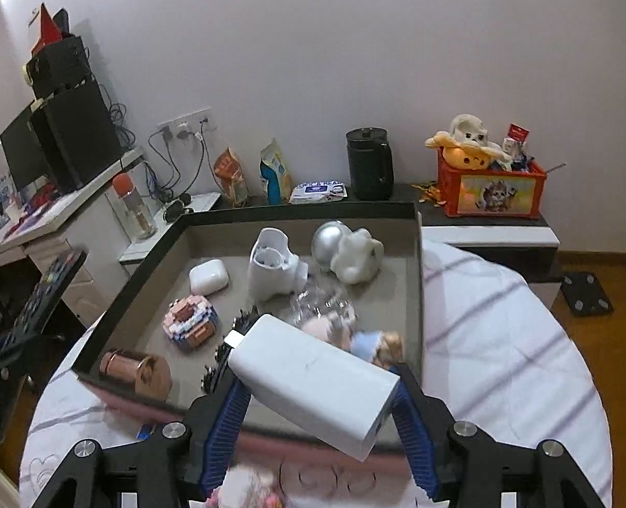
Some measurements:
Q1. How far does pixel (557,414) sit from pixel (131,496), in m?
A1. Somewhere around 0.330 meters.

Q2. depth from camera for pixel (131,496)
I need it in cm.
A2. I'd estimate 16.1 centimeters.

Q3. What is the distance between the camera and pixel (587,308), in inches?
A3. Maybe 36.6 inches.

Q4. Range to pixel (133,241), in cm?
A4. It's about 108.1 centimeters away.

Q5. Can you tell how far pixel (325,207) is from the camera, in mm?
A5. 325 millimeters from the camera.

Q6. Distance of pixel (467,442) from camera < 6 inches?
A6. yep

